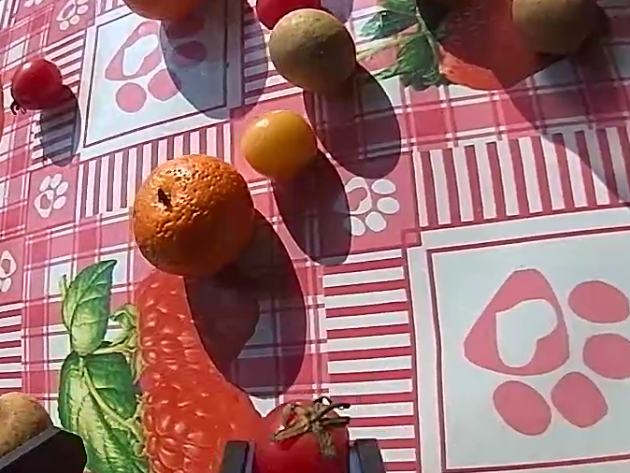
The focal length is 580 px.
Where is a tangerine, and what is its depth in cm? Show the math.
Pixel: (194, 210)
Edges: (173, 273), (212, 158)
Size in pixels = √((212 − 173)² + (273 − 158)²) = 121 px
Physical size ≈ 3.5 cm
Distance = focal length × physical size ÷ size in pixels = 580 × 3.5 ÷ 121 = 16.8 cm
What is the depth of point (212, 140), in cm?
18.9
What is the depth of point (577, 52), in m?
0.147
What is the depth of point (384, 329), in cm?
16.0
